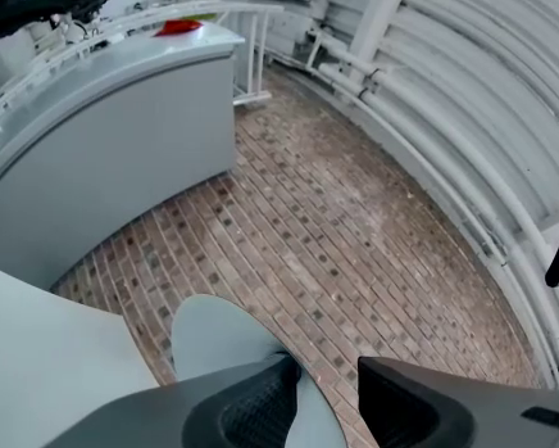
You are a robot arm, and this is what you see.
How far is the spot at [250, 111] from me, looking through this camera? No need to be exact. 137 cm.
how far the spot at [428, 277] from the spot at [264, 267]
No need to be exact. 85 cm.
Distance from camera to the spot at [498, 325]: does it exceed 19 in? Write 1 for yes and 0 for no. 1
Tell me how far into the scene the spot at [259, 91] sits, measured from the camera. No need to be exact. 129 cm.
